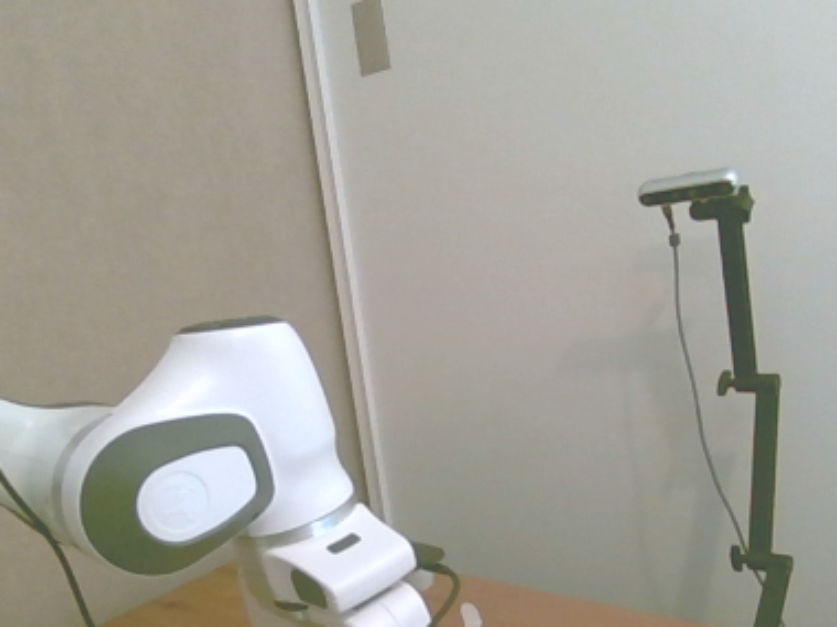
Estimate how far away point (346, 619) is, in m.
0.519
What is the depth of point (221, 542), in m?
0.499
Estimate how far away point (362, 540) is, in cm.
54.2
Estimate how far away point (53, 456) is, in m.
0.512
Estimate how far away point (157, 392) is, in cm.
49.6
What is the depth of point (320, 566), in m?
0.523
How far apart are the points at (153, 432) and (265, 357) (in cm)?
8.3
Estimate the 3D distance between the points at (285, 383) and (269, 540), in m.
0.098
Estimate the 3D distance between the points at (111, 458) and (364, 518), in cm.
16.8
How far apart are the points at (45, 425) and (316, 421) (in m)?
0.172
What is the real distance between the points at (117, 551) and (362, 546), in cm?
14.4
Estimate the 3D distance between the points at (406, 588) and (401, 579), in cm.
0.6
